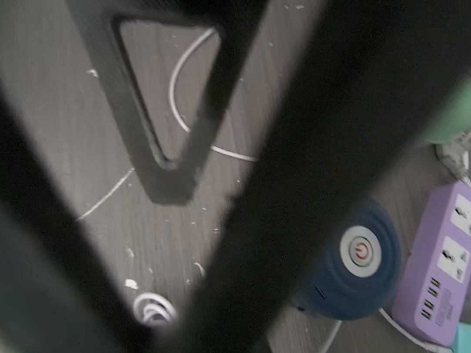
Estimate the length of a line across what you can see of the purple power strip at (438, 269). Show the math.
Actual size ~ 16.0 cm
Edges: (418, 337), (465, 184)
Size in pixels = sqrt((465 - 418)**2 + (337 - 184)**2) = 160 px
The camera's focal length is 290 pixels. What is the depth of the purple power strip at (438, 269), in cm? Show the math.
Distance from the camera = focal length * actual size / size in pixels = 290 * 16.0 / 160 = 29.0 cm
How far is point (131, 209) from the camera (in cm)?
26.7
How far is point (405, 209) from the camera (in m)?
0.333
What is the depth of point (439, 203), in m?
0.321
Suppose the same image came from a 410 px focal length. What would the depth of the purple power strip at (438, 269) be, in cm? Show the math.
Distance from the camera = focal length * actual size / size in pixels = 410 * 16.0 / 160 = 41.0 cm
